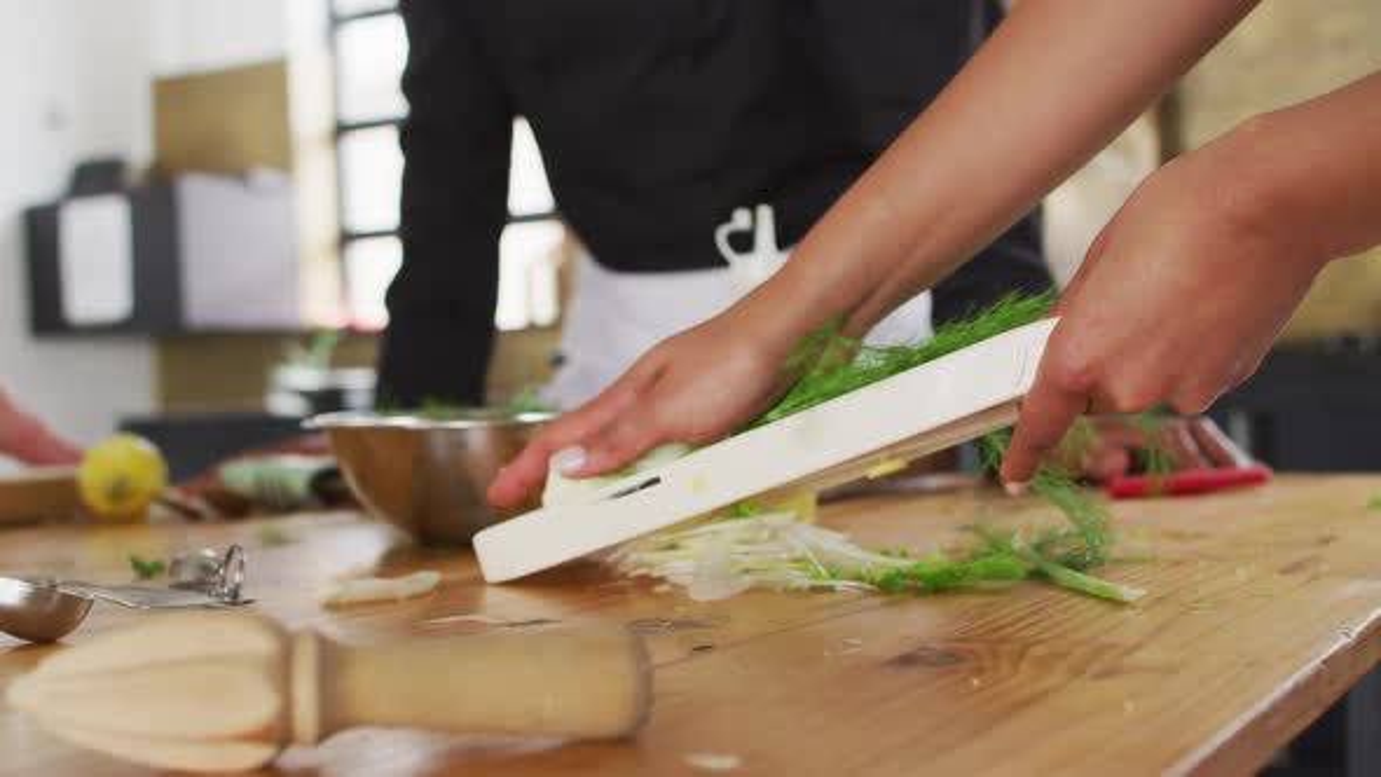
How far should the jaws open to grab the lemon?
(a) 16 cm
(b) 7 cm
(b)
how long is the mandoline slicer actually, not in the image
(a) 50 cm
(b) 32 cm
(b)
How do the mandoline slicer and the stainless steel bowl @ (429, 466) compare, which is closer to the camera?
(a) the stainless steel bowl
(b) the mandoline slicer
(b)
